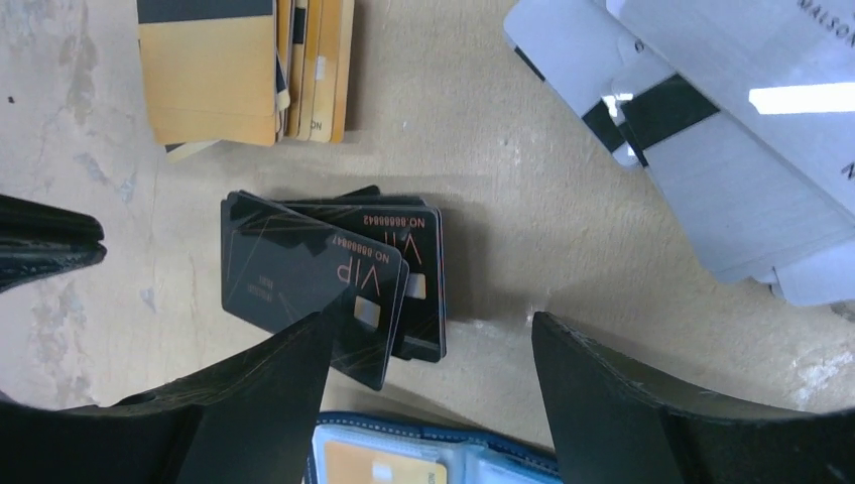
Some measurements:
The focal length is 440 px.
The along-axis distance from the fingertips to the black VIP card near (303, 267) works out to 1.1 inches.
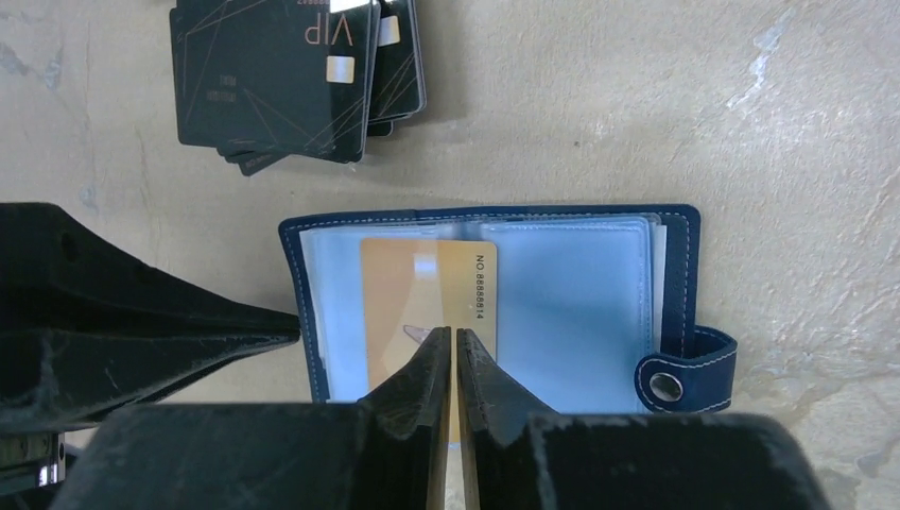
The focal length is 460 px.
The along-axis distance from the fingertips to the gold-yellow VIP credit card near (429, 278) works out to 1.4 inches.
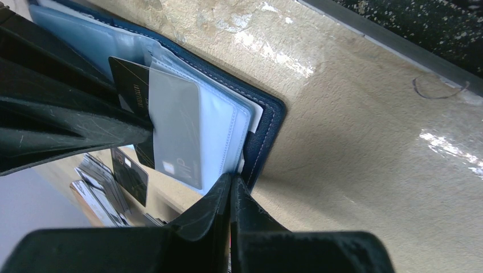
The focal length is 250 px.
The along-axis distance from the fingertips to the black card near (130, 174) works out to 2.6 inches.
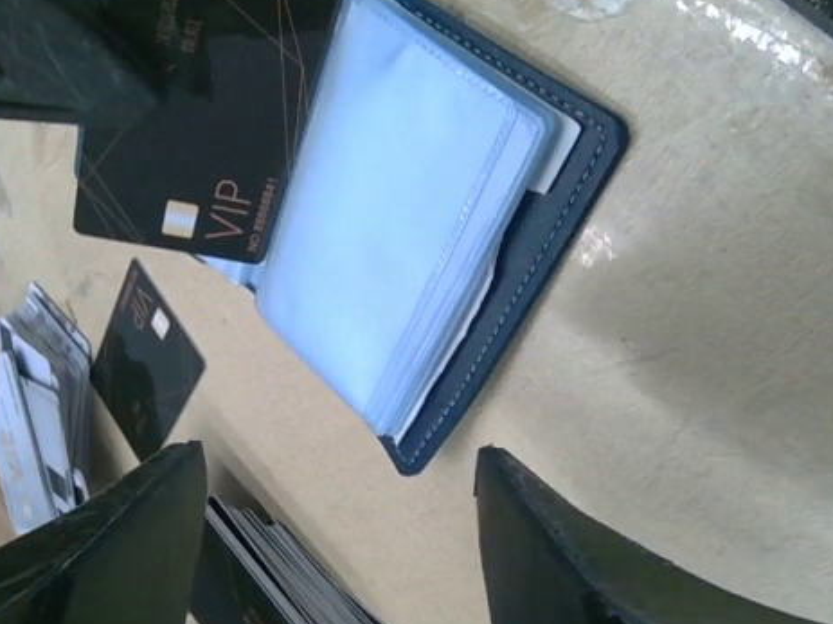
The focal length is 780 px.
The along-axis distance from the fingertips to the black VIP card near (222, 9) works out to 3.8 inches.
